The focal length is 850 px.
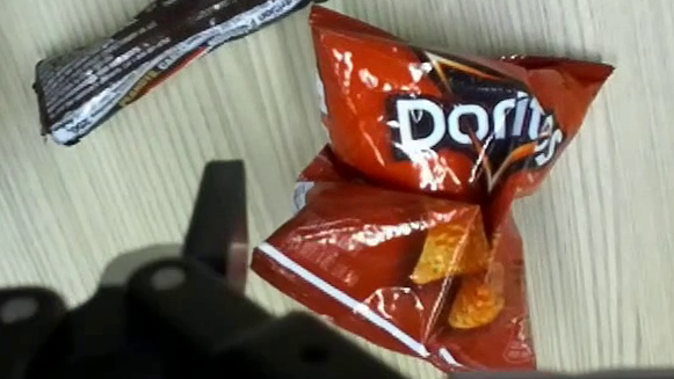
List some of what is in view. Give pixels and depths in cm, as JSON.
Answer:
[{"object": "dark-wrapped bar", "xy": [179, 35], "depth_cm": 32.2}, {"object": "red chip bag", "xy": [418, 179], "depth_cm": 31.2}]

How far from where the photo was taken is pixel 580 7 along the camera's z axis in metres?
0.351

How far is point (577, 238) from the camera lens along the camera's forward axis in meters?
0.400

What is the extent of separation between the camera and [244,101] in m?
0.358

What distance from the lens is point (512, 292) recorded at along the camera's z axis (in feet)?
1.058

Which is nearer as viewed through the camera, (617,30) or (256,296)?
(617,30)

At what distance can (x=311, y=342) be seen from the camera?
9.6 centimetres

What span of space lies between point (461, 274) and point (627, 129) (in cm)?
12.3

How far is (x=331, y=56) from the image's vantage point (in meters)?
0.304

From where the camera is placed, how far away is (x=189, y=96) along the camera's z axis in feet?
1.165

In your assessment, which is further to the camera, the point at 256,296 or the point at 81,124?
the point at 256,296

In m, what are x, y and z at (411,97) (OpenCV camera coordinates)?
(0.026, -0.033, 0.302)

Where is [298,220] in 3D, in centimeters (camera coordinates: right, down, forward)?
(-1.4, 1.1, 30.2)

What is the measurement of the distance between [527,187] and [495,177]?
1.8cm

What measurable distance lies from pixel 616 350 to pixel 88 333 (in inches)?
14.25

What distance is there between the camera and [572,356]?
0.429 m

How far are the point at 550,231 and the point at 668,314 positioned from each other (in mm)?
77

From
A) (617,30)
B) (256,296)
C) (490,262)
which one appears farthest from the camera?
(256,296)
